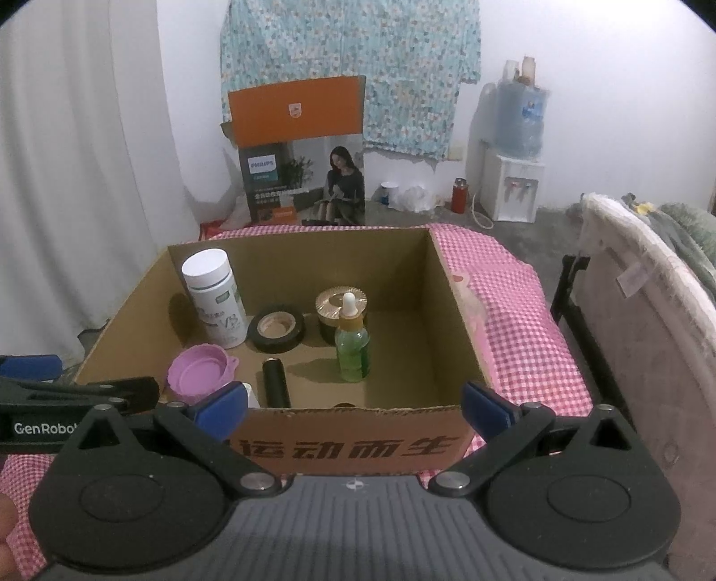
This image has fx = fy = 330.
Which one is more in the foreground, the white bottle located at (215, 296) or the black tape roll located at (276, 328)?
the white bottle
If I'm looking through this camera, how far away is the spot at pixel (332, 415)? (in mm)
~176 millimetres
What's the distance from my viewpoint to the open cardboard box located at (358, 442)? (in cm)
~19.8 centimetres
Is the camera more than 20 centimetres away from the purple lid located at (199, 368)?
yep
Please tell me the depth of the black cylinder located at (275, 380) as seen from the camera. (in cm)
~30.4 centimetres
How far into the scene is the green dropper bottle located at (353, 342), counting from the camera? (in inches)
~11.3 inches
